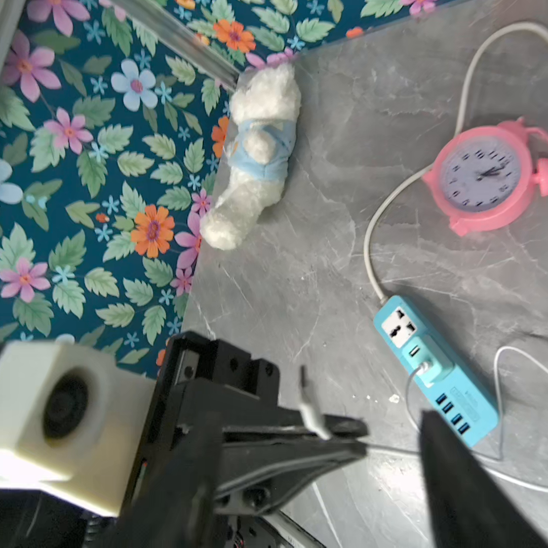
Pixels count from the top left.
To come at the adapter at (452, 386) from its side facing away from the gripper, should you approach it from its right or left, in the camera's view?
Right

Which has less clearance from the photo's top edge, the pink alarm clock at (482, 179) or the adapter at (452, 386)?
The pink alarm clock

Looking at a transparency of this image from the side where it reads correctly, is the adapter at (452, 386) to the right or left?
Right

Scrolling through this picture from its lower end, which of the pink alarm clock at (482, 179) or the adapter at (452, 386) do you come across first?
The adapter

